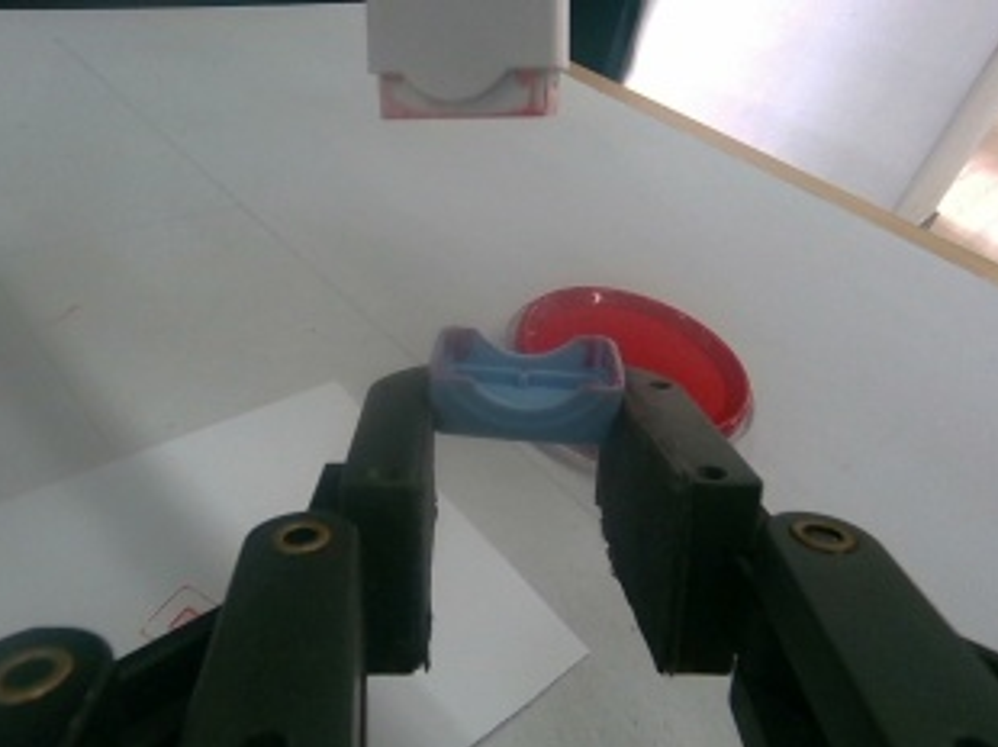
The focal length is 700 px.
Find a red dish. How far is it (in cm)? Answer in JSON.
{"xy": [671, 346], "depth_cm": 23.2}
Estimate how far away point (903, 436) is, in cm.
23.9
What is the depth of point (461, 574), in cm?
16.5
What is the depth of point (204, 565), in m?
0.155
